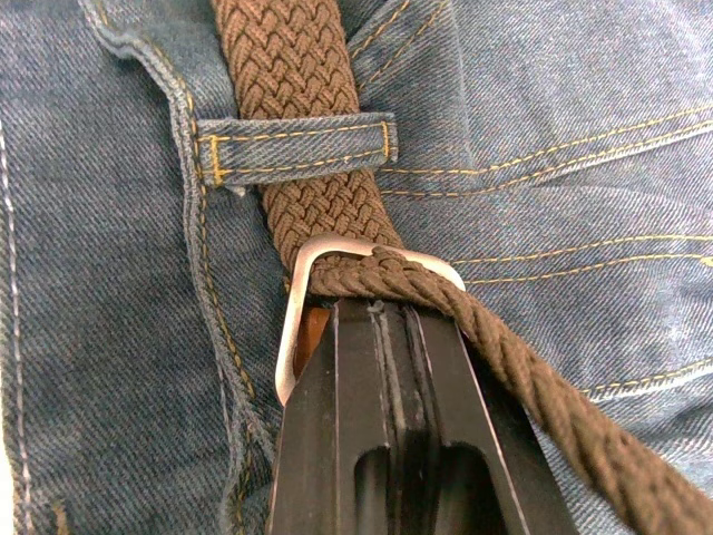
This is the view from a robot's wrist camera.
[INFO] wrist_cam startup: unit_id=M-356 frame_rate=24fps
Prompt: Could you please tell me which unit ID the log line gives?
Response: M-356

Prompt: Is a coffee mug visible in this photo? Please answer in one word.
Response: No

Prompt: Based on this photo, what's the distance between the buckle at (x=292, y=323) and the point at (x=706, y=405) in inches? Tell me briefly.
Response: Somewhere around 4.1 inches.

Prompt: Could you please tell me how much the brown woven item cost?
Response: I can't tell its price from the photo.

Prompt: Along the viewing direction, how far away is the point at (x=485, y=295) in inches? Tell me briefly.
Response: It's roughly 4.1 inches from the lens.

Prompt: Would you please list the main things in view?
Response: Denim jeans, braided belt, metal buckle, black gripper

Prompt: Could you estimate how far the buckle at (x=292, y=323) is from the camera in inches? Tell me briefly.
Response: Close to 3.4 inches.

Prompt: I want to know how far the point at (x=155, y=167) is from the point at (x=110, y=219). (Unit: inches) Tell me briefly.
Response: ~0.6 inches

